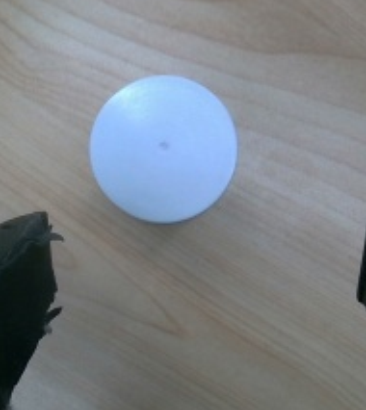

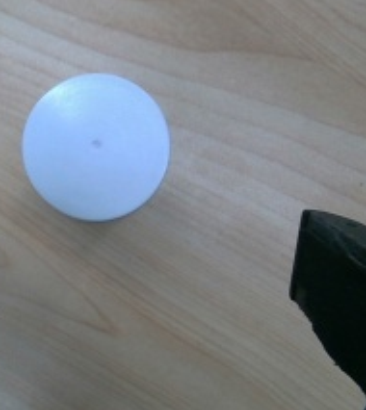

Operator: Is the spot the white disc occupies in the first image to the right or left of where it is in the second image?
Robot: right
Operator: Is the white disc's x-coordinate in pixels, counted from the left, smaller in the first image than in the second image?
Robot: no
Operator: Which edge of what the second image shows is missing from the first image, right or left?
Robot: right
